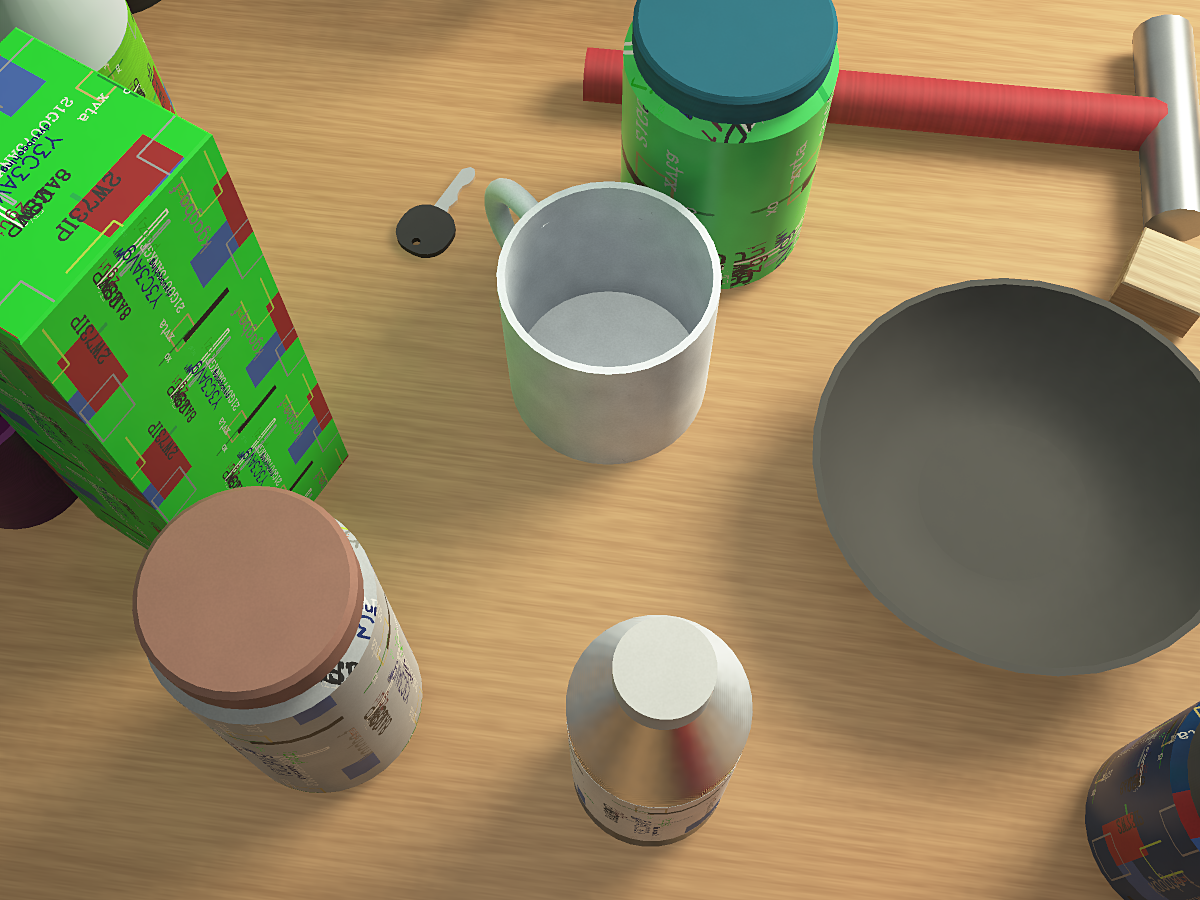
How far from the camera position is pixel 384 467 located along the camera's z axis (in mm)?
566

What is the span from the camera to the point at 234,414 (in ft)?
1.511

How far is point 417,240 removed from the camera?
0.611m

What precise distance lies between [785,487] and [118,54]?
0.311 metres

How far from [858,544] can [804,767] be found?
8.8cm

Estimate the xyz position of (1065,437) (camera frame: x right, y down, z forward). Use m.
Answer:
(0.196, -0.005, 0.566)

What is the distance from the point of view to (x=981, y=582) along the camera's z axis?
1.771ft

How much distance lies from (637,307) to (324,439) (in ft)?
0.494

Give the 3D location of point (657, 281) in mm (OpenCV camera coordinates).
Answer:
(25, -72, 577)

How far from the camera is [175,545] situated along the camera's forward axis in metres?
0.403

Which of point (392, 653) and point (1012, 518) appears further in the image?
point (1012, 518)

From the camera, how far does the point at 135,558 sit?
54.9 centimetres

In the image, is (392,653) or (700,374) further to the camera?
(700,374)

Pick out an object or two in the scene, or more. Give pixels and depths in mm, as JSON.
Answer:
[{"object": "jar", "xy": [279, 637], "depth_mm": 391}, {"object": "bowl", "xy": [1018, 475], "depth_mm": 559}]

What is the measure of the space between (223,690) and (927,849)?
0.270m

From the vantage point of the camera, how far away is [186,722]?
20.53 inches

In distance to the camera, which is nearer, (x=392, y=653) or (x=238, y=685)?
(x=238, y=685)

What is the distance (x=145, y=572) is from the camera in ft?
1.309
